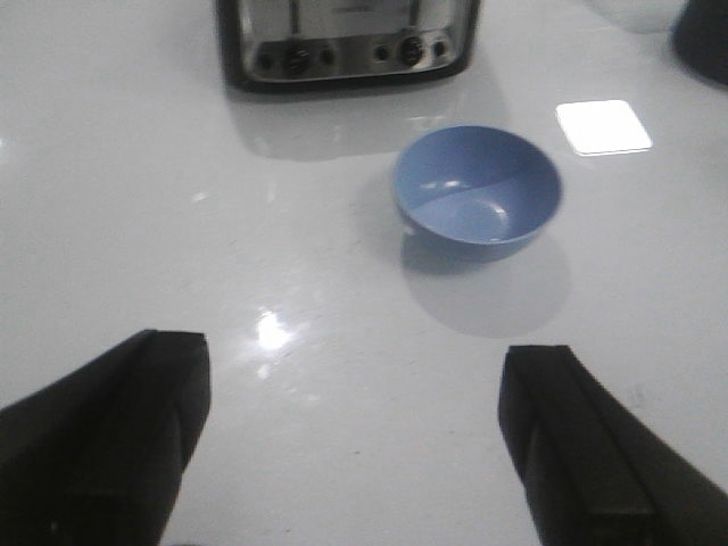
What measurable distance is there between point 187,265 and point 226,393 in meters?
0.12

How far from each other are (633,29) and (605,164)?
0.878ft

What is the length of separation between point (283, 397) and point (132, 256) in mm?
182

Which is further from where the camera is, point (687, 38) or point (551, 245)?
point (687, 38)

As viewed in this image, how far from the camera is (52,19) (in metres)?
0.69

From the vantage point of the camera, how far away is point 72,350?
40.4 cm

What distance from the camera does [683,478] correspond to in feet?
0.24

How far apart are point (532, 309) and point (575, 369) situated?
0.34m

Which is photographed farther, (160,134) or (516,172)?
(160,134)

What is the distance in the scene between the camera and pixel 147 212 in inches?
19.31

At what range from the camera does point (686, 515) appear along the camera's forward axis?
6.8 cm

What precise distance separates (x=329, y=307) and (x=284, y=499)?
0.14m

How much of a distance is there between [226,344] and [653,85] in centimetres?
53.1

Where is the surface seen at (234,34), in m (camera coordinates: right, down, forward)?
(-0.123, -0.202, 0.533)

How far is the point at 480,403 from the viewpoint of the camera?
382 mm

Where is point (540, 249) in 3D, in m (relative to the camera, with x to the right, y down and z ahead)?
(0.148, 0.002, 0.470)

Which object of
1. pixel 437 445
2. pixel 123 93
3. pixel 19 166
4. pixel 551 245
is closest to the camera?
pixel 437 445

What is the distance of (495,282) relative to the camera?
1.467ft

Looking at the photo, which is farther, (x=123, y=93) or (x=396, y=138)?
(x=123, y=93)

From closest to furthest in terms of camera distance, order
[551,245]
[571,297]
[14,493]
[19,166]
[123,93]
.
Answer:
[14,493], [571,297], [551,245], [19,166], [123,93]

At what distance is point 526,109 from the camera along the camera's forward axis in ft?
1.94

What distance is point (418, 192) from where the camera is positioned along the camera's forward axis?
48.6 cm

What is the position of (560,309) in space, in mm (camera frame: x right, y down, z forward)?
(150, 48, 430)
